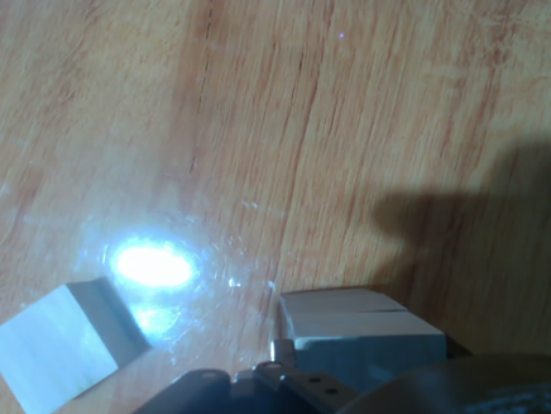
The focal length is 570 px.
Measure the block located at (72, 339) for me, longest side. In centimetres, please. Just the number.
7.4
